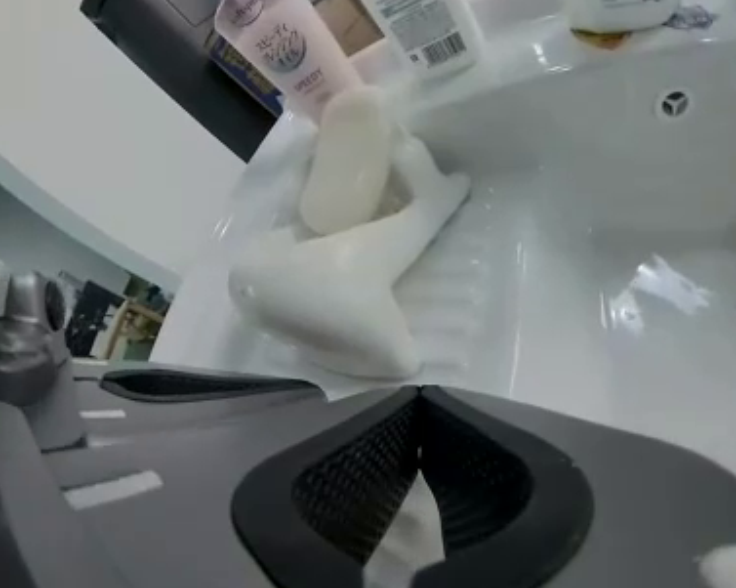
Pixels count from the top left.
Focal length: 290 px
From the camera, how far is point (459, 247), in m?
0.183 meters
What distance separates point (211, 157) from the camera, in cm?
47.5 centimeters
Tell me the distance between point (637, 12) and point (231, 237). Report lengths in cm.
32.7 centimeters
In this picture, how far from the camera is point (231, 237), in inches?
9.5 inches
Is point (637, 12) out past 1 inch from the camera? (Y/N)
Y
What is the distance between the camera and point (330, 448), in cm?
7.4 centimeters
